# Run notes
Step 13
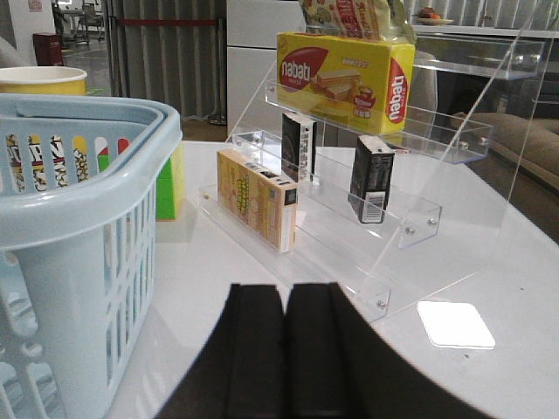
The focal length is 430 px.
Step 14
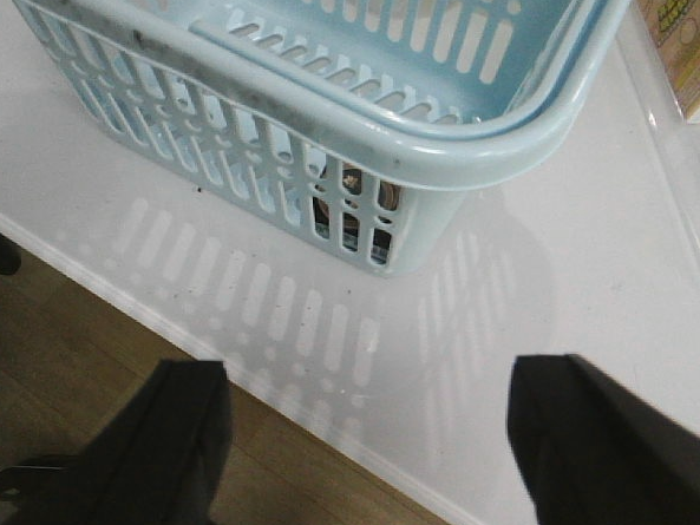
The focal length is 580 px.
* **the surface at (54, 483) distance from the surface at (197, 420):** 2.0 centimeters
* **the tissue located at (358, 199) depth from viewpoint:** 28.7 centimeters
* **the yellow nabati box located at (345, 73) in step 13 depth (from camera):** 47.9 centimeters
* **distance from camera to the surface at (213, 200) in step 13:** 61.4 centimeters
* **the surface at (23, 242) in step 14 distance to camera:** 38.0 centimeters
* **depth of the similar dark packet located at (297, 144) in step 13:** 50.0 centimeters
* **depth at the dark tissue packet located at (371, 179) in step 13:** 40.5 centimeters
